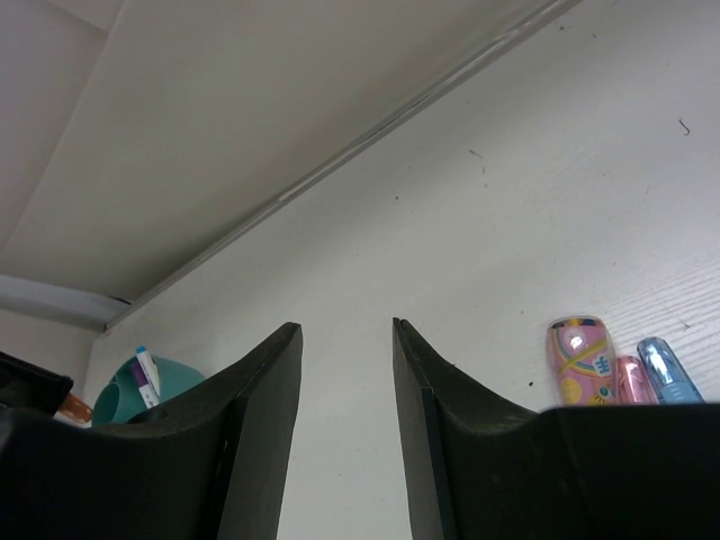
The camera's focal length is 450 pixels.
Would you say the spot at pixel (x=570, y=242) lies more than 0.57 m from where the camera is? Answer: No
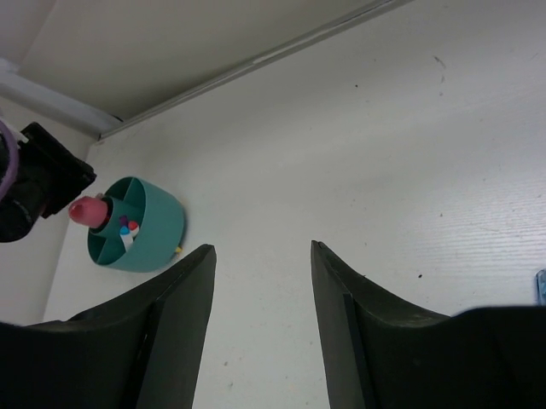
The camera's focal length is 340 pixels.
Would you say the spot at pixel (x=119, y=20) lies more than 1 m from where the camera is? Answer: No
